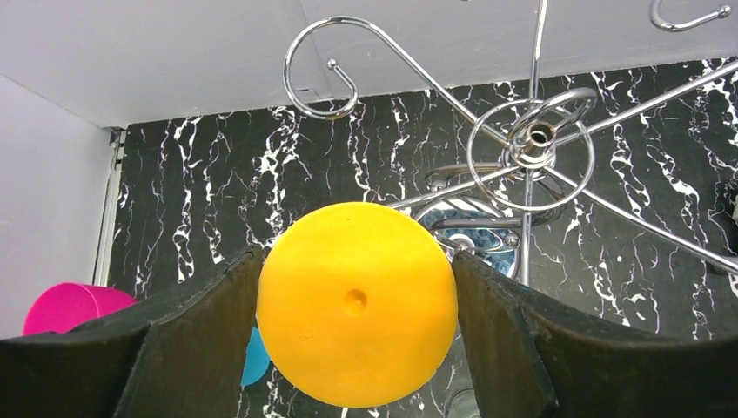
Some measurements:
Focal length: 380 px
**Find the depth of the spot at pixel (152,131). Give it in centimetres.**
59.6 centimetres.

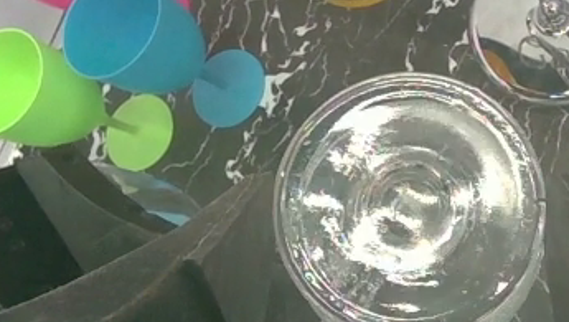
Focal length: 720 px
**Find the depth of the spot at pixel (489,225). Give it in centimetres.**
14.5 centimetres.

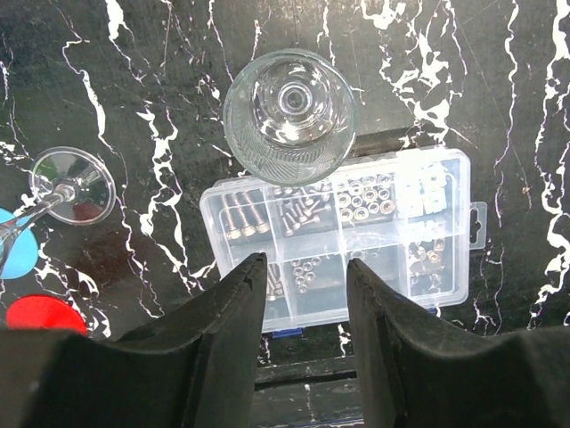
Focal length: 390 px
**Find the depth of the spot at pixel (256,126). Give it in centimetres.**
21.6 centimetres.

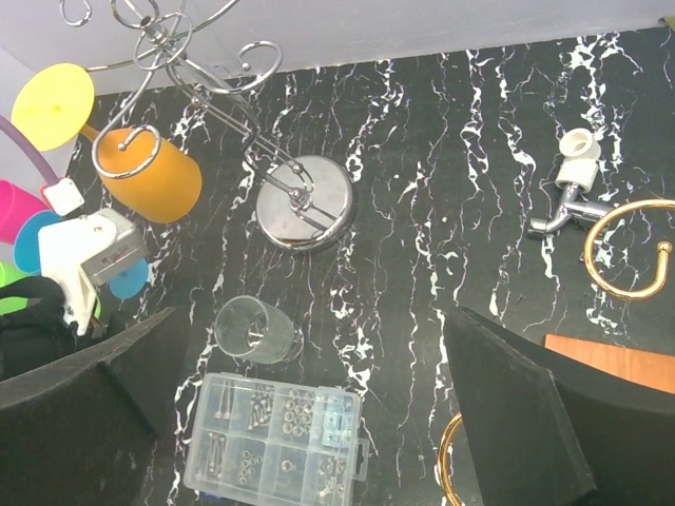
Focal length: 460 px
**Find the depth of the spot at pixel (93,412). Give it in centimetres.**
8.6 centimetres.

